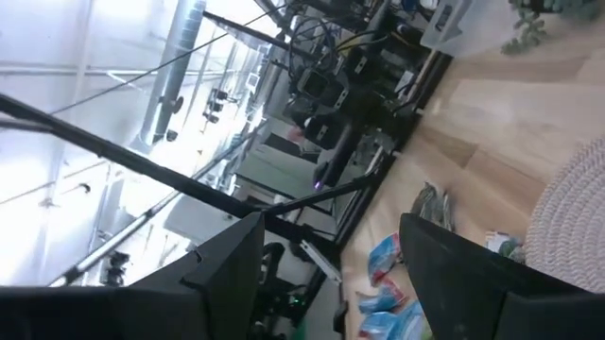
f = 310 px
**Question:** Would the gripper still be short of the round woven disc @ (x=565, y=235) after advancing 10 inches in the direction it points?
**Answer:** no

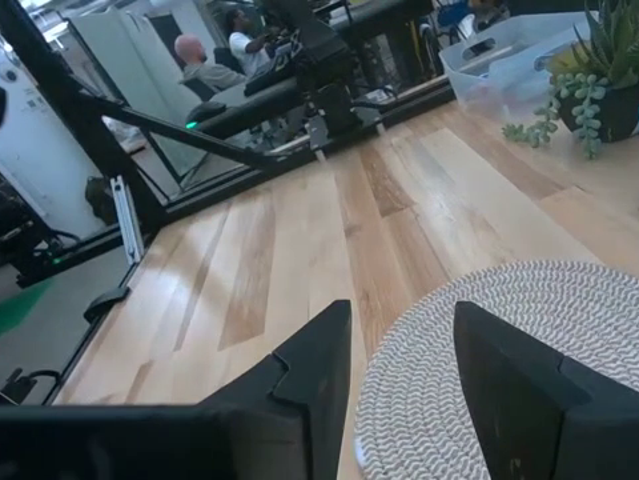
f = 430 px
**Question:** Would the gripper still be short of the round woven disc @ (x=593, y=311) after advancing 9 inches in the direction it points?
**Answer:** no

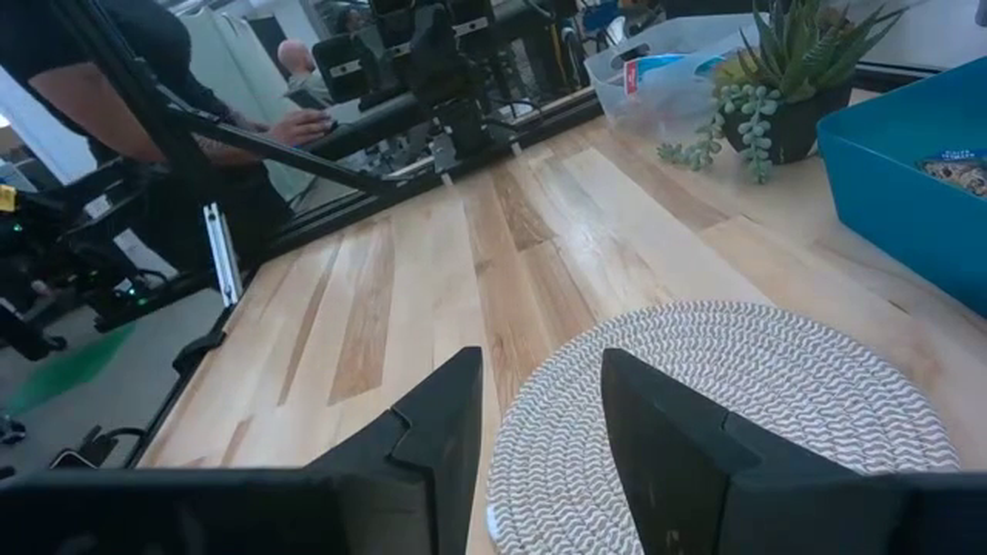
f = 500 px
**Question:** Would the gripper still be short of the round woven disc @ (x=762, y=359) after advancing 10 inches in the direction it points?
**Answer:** no

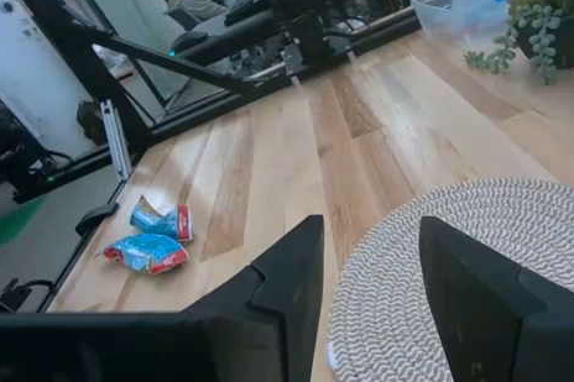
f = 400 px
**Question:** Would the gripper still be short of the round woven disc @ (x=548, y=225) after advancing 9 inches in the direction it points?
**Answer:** no

